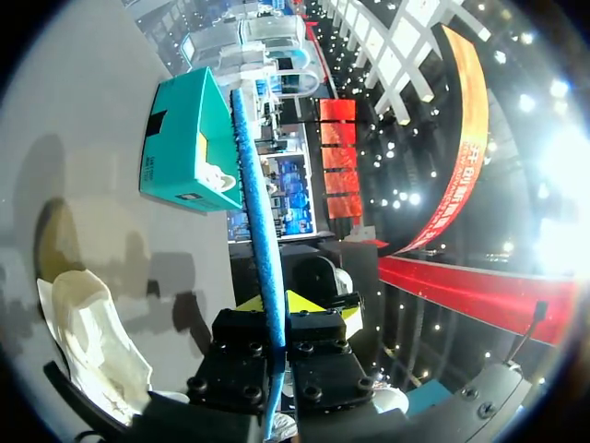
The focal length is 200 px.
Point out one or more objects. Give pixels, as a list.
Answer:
- insole (259, 211)

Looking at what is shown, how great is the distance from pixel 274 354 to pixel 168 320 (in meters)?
0.416

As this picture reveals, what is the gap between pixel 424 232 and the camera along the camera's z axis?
4.011 meters

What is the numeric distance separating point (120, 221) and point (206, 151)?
0.505 metres

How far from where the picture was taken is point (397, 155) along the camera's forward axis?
5.082m

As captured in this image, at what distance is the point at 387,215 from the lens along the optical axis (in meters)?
5.714

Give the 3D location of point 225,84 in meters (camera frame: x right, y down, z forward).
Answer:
(-1.656, -3.592, 4.077)

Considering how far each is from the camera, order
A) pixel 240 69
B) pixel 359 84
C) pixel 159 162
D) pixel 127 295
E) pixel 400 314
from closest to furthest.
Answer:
pixel 127 295 < pixel 159 162 < pixel 240 69 < pixel 400 314 < pixel 359 84

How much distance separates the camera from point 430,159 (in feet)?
12.821

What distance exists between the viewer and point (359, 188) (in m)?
6.596

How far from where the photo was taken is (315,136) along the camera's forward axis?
6536 mm

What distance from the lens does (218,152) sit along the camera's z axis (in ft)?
2.236

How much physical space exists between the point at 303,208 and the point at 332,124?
10.951ft

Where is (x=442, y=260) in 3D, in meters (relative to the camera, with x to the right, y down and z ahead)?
(3.965, 1.045, 3.742)

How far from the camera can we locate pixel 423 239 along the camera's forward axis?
4182 mm

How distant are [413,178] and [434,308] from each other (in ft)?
12.111

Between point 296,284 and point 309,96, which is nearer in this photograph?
point 296,284

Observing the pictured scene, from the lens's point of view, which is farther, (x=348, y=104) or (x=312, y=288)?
(x=348, y=104)
